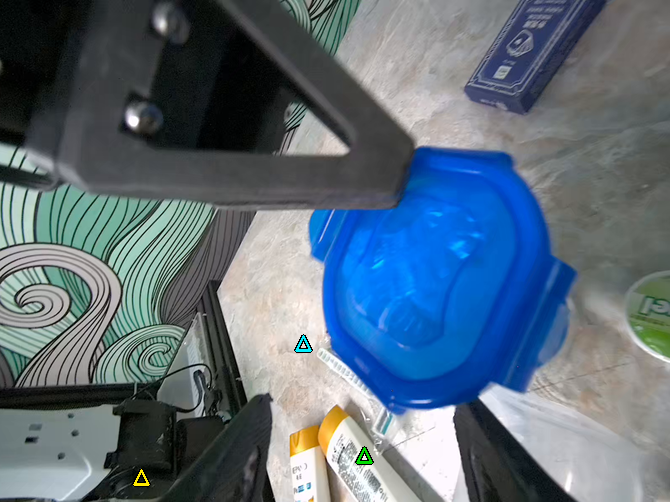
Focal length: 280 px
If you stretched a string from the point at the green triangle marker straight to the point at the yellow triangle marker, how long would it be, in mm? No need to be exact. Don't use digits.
two hundred fifty-eight millimetres
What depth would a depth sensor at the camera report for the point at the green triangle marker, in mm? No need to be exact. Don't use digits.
two hundred thirty-five millimetres
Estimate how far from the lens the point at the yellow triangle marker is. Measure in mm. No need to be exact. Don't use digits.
three hundred twenty-four millimetres
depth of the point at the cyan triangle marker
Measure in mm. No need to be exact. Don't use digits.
three hundred fifty-six millimetres
